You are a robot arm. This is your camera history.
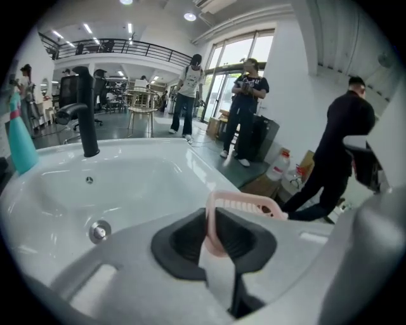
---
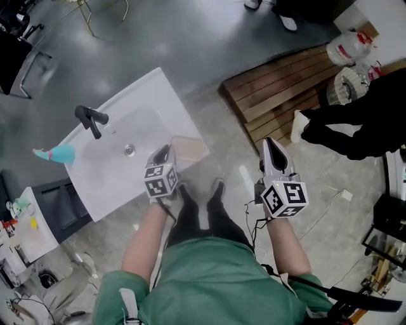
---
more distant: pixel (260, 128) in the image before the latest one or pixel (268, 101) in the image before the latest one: Pixel (268, 101) in the image before the latest one.
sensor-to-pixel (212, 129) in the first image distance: 2.68 meters.
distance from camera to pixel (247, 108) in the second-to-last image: 1.26 meters.
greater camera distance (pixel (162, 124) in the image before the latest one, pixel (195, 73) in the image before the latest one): Pixel (162, 124) in the image before the latest one.
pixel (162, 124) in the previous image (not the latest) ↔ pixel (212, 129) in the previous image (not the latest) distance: 1.41 meters.
